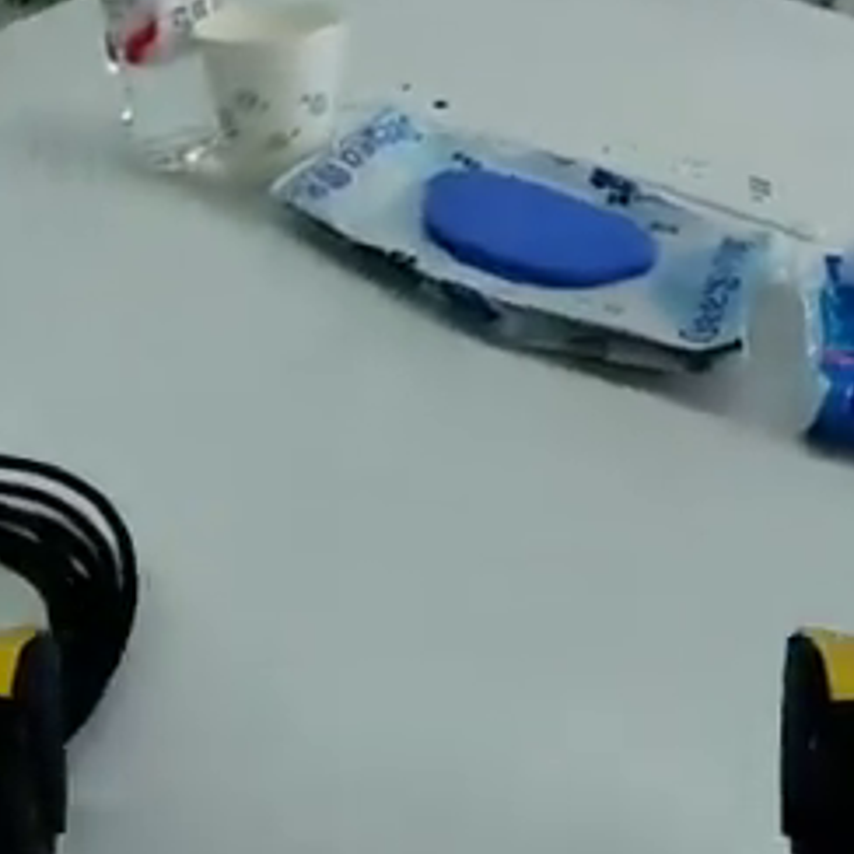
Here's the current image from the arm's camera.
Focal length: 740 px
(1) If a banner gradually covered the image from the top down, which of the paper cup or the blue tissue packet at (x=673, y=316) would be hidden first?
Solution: the paper cup
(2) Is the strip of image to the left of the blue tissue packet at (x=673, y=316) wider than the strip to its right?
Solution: yes
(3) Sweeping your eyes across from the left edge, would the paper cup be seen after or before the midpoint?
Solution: before
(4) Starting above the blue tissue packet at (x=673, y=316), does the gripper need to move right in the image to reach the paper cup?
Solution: no
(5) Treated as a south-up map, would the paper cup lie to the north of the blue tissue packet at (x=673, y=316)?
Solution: no
